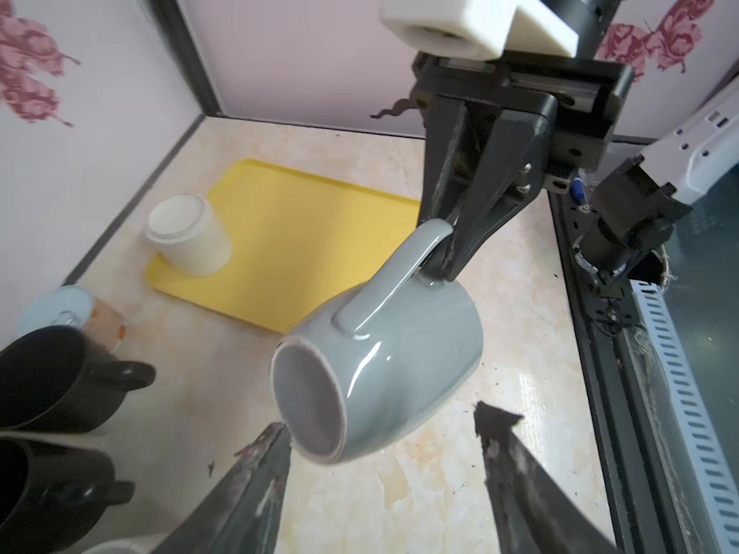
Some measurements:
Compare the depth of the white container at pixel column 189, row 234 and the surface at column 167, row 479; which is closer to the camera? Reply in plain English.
Of the white container at pixel column 189, row 234 and the surface at column 167, row 479, nearest the camera position is the surface at column 167, row 479.
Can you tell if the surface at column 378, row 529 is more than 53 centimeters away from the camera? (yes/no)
No
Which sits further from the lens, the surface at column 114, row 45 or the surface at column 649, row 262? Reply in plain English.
From the camera's viewpoint, the farther of the surface at column 649, row 262 and the surface at column 114, row 45 is the surface at column 114, row 45.
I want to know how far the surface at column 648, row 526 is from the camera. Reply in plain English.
Seen from the camera, the surface at column 648, row 526 lies at a depth of 30.1 centimeters.
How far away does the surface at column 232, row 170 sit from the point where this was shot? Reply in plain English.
Looking through the camera, the surface at column 232, row 170 is about 56.8 centimeters away.
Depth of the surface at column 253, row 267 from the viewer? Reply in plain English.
The camera depth at the surface at column 253, row 267 is 46.7 centimeters.
